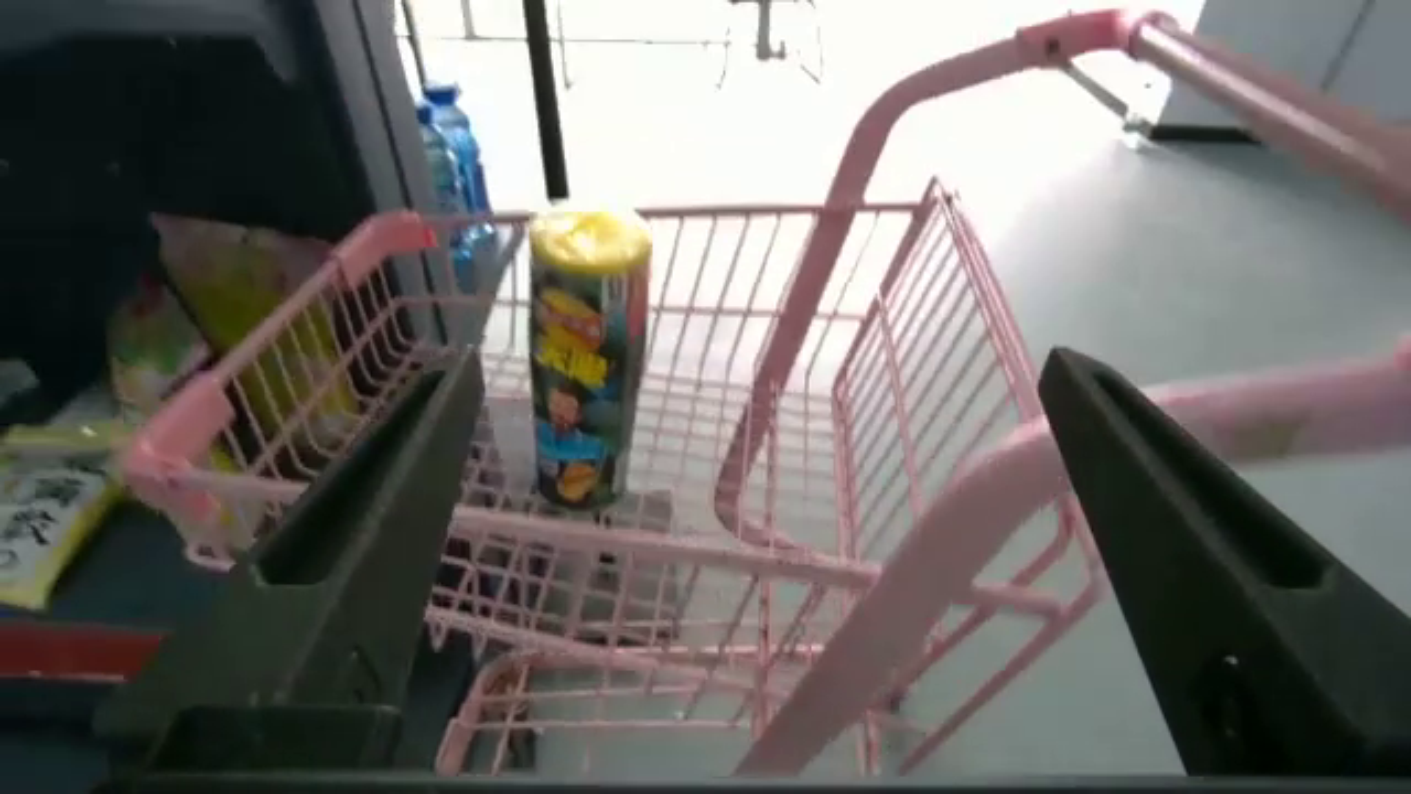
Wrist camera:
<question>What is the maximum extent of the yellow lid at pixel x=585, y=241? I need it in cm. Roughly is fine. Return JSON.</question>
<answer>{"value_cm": 6}</answer>
